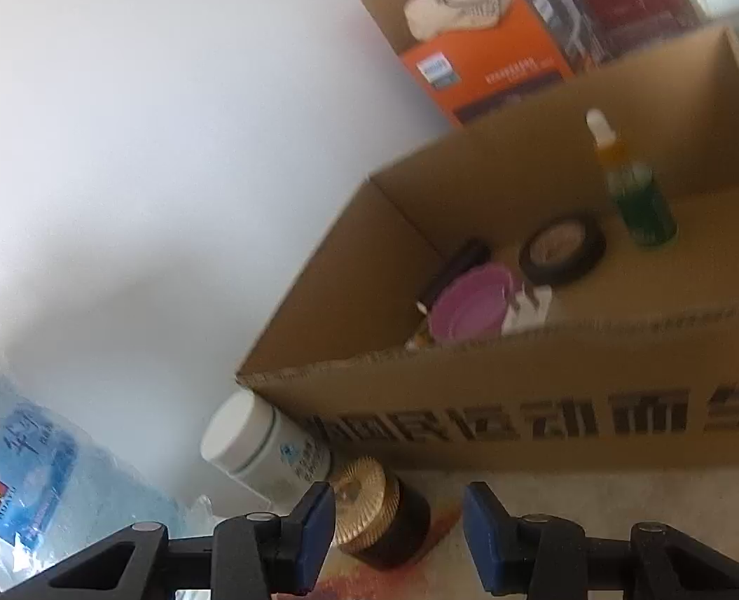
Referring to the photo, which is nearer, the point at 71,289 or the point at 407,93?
the point at 71,289

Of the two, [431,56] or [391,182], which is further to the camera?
[431,56]

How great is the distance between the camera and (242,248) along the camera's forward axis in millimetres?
1020

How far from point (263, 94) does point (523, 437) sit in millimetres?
1095

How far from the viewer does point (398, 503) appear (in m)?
0.26

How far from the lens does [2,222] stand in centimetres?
71.7

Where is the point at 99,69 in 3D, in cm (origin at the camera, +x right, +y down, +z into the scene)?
(-53.2, -47.1, 87.0)

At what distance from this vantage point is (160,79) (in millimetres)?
956

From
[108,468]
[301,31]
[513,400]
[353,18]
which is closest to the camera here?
[513,400]

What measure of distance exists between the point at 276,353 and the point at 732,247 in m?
0.29

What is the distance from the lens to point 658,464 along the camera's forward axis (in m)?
0.20

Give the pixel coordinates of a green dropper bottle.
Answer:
[636,194]

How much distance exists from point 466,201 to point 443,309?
3.55 inches

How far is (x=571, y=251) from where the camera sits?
0.34 metres

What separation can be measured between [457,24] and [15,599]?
1.36 m

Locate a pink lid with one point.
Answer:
(471,306)

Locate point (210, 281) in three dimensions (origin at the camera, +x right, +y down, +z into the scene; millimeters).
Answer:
(-300, -39, 962)

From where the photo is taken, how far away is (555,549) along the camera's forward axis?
7.7 cm

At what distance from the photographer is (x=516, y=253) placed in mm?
404

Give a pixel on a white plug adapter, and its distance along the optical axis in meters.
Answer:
[534, 309], 0.262 meters
